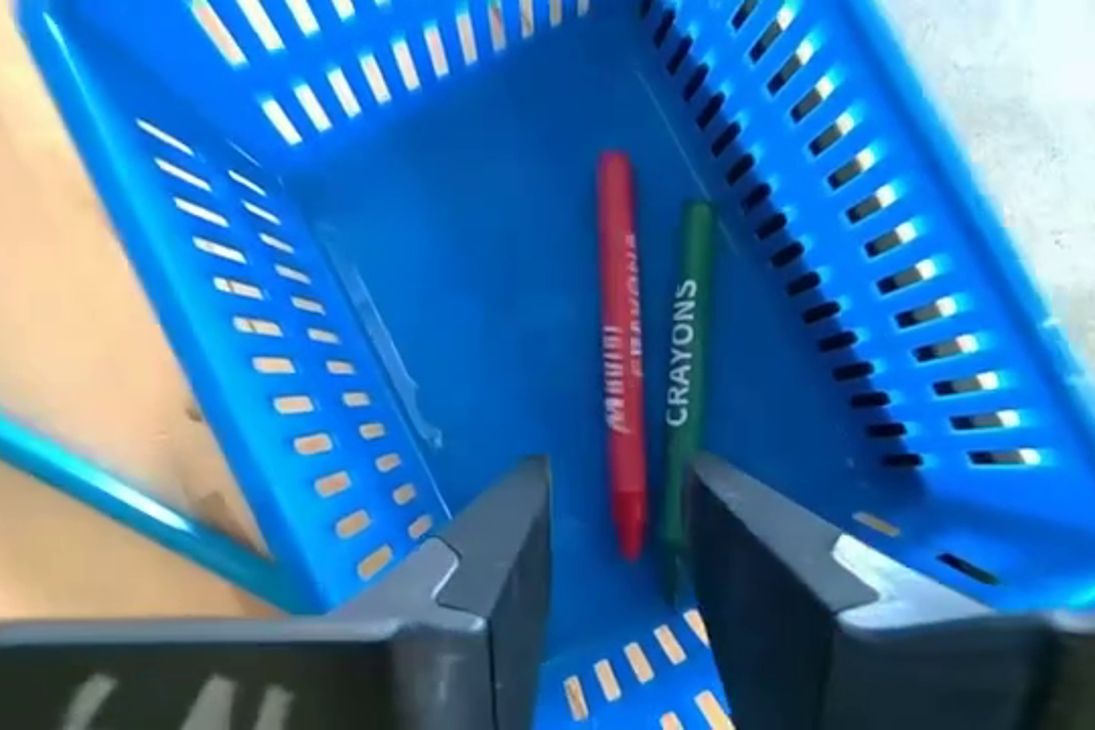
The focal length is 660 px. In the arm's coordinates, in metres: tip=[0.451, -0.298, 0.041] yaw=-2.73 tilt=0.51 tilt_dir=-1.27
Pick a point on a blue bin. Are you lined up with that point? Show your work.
Blue bin: at (917, 284)
Spot straight below the gripper: (603, 474)
Gap right in the image ≈ 0.049 m
Gap up in the image ≈ 0.032 m
Image right, in the arm's axes = (cos(yaw), sin(yaw)) = (cos(-2.73), sin(-2.73)) = (-0.916, -0.400)
Image up, in the arm's axes = (-sin(yaw), cos(yaw)) = (0.400, -0.916)
Move = gap right * image right + gap up * image up = 0.049 * (-0.916, -0.400) + 0.032 * (0.400, -0.916) = (-0.032, -0.049) m
New position = tip + move = (0.451, -0.298) + (-0.032, -0.049) = (0.419, -0.347) m
Distance to move = sqrt((-0.032)^2 + (-0.049)^2) = 0.059 m
Lined up (within 0.02 m)? 0.059 >= 0.02, so no
